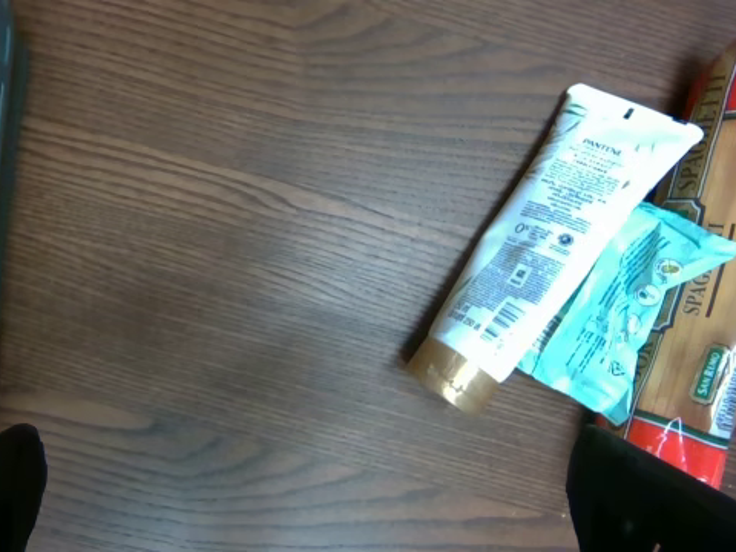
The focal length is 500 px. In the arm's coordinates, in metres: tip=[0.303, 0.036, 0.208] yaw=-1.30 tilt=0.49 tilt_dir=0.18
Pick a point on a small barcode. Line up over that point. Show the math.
Small barcode: at (508, 313)
Spot straight below the gripper: (278, 342)
Offset right in the image ≈ 0.125 m
Offset up in the image ≈ 0.020 m
Image right, in the arm's axes = (cos(yaw), sin(yaw)) = (cos(-1.30), sin(-1.30)) = (0.267, -0.964)
Image up, in the arm's axes = (-sin(yaw), cos(yaw)) = (0.964, 0.267)
Move = offset right × image right + offset up × image up = 0.125 × (0.267, -0.964) + 0.020 × (0.964, 0.267) = (0.053, -0.115) m
New position = tip + move = (0.303, 0.036) + (0.053, -0.115) = (0.356, -0.079) m
Length of the move = √(0.053² + (-0.115)²) = 0.127 m
Already lined up (within 0.02 m)? 0.127 ≥ 0.02, so no
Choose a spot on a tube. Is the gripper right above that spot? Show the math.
Tube: at (614, 146)
Spot straight below the gripper: (278, 342)
Offset right in the image ≈ 0.193 m
Offset up in the image ≈ 0.117 m
Image right, in the arm's axes = (cos(yaw), sin(yaw)) = (cos(-1.30), sin(-1.30)) = (0.267, -0.964)
Image up, in the arm's axes = (-sin(yaw), cos(yaw)) = (0.964, 0.267)
Move = offset right × image right + offset up × image up = 0.193 × (0.267, -0.964) + 0.117 × (0.964, 0.267) = (0.164, -0.155) m
New position = tip + move = (0.303, 0.036) + (0.164, -0.155) = (0.467, -0.119) m
Length of the move = √(0.164² + (-0.155)²) = 0.226 m
Lined up (within 0.02 m)? 0.226 ≥ 0.02, so no
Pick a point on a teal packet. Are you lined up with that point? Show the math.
Teal packet: at (661, 252)
Spot straight below the gripper: (278, 342)
Offset right in the image ≈ 0.214 m
Offset up in the image ≈ 0.055 m
Image right, in the arm's axes = (cos(yaw), sin(yaw)) = (cos(-1.30), sin(-1.30)) = (0.267, -0.964)
Image up, in the arm's axes = (-sin(yaw), cos(yaw)) = (0.964, 0.267)
Move = offset right × image right + offset up × image up = 0.214 × (0.267, -0.964) + 0.055 × (0.964, 0.267) = (0.110, -0.192) m
New position = tip + move = (0.303, 0.036) + (0.110, -0.192) = (0.413, -0.156) m
Length of the move = √(0.110² + (-0.192)²) = 0.221 m
Lined up (within 0.02 m)? 0.221 ≥ 0.02, so no
